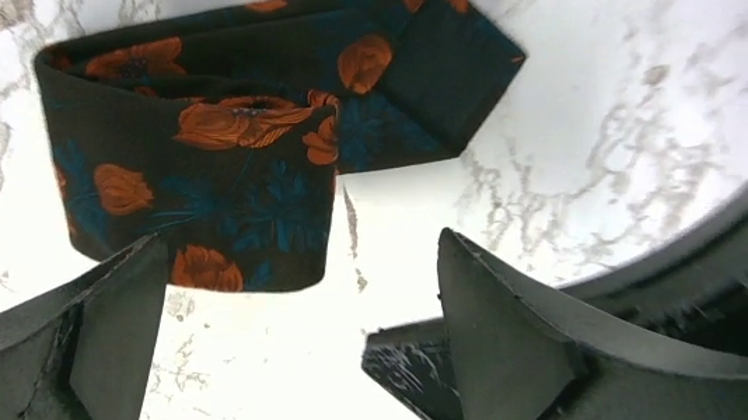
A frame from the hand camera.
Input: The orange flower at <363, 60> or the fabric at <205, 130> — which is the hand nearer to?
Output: The fabric.
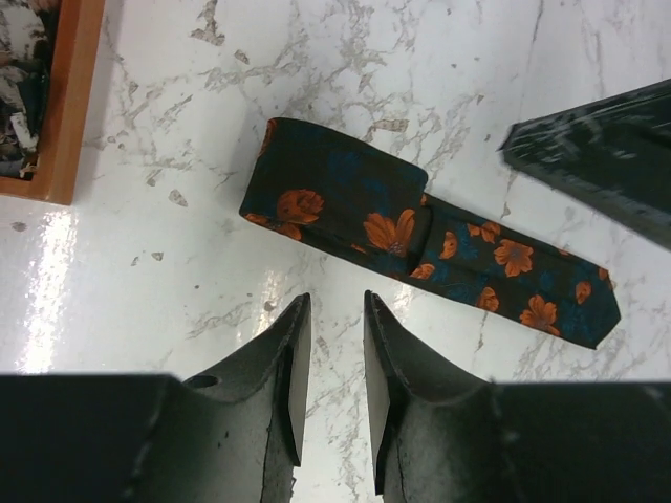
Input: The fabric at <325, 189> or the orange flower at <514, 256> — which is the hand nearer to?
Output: The fabric.
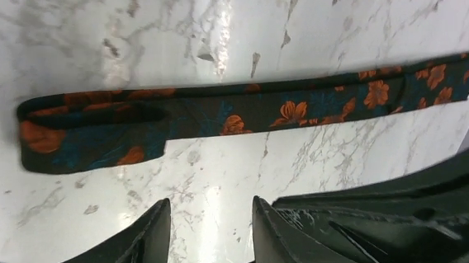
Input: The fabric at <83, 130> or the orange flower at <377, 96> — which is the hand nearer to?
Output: The fabric.
